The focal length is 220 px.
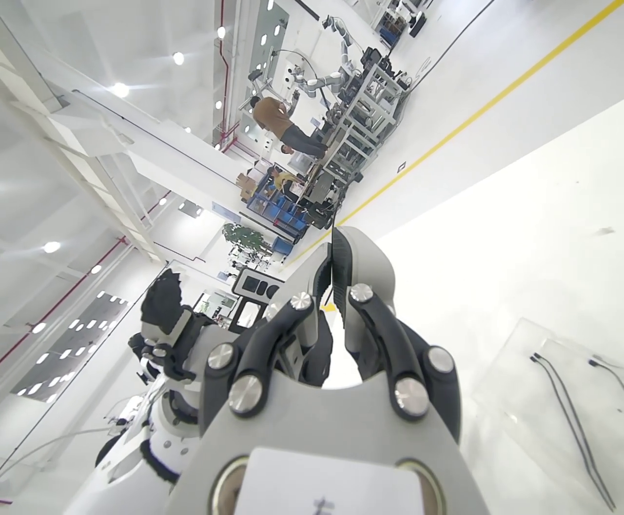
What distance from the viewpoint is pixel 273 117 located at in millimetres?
3356

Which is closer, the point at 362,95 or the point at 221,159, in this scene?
the point at 362,95

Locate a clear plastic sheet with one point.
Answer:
[516, 381]

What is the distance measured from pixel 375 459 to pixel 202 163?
5817 mm

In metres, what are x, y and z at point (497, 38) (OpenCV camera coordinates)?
(1.640, -1.987, 2.129)

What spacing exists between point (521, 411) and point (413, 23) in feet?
22.819

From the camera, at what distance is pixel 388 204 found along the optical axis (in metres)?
2.297

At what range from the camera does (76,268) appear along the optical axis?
15.950 ft

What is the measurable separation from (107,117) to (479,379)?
6365 mm

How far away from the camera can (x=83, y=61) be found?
135.99 inches

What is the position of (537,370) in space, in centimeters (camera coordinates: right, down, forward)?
(20.0, 12.5, 21.0)

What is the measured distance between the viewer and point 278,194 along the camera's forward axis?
186.22 inches

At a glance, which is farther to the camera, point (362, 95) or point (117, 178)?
point (117, 178)

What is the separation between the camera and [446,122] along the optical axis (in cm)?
212.4

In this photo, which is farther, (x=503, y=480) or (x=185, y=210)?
(x=185, y=210)

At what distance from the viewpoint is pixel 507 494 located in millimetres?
183

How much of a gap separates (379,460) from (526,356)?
0.268 meters

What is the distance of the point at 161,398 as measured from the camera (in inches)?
7.93
